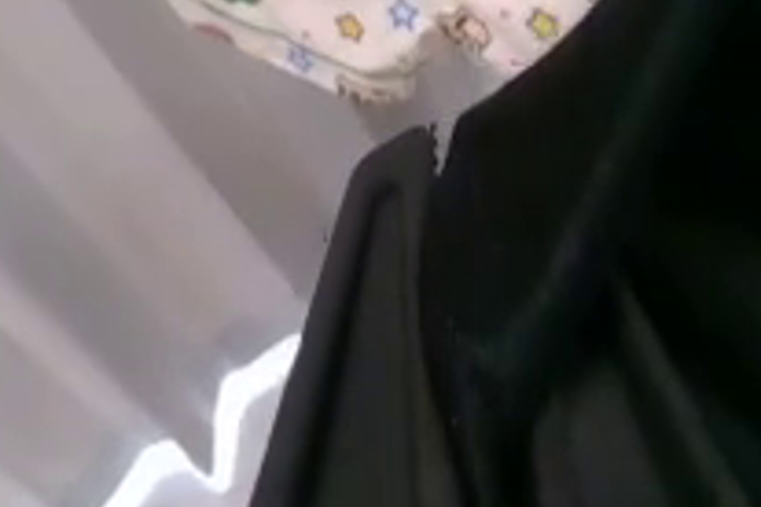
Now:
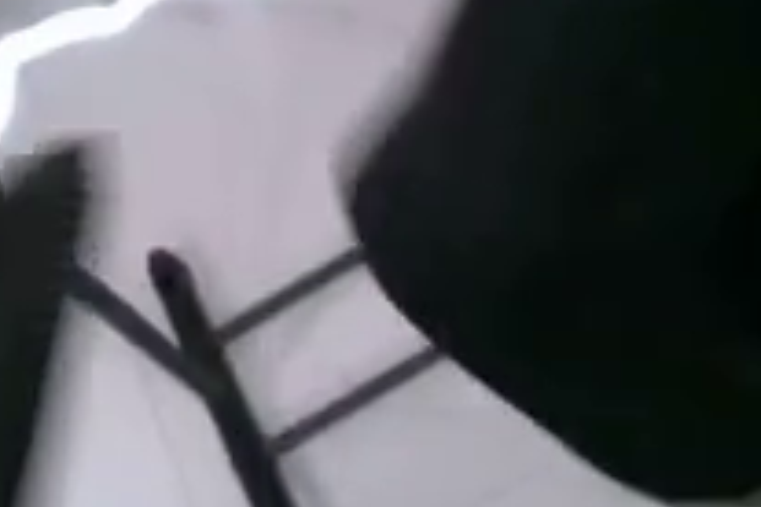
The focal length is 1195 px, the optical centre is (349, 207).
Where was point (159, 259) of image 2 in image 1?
out of view
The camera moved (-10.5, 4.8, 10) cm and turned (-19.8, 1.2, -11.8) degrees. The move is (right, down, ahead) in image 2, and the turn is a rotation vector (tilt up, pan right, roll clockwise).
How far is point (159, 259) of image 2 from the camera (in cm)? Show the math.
Same point in image 1: out of view, so can't triangulate
Depth by eye ≈ 129.8 cm
